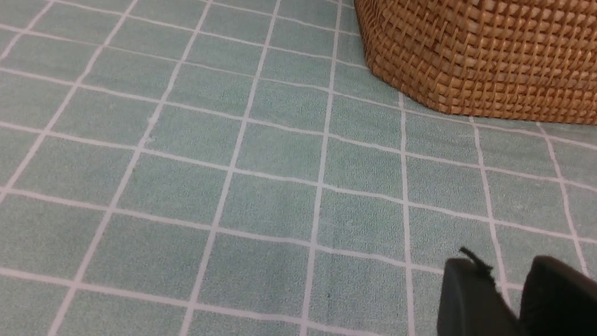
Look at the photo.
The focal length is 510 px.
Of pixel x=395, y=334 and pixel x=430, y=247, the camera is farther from pixel x=430, y=247.
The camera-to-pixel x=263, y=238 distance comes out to 0.235 m.
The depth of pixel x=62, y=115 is 0.265 m.
